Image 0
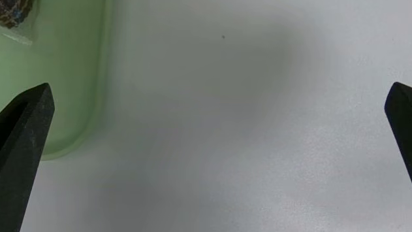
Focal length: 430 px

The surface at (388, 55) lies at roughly 21.0 cm from the camera.
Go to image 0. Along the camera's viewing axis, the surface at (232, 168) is 22.0 cm out.
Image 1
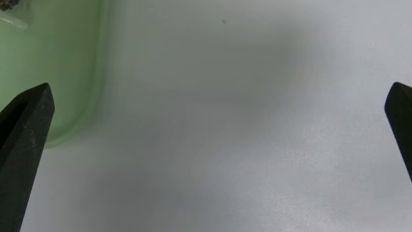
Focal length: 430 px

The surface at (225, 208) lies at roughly 21.7 cm from the camera.
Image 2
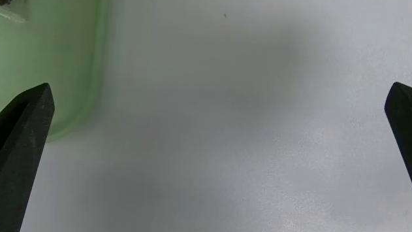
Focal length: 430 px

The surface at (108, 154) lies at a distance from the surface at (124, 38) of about 6.0 cm.
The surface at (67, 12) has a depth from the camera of 20.8 cm.
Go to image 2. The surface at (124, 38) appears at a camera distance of 20.9 cm.
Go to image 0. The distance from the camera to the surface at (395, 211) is 21.7 cm.
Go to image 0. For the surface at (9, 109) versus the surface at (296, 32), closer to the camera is the surface at (9, 109).
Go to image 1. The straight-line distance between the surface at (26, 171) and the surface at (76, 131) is 12.1 cm.
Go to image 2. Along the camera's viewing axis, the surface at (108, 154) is 21.6 cm out.
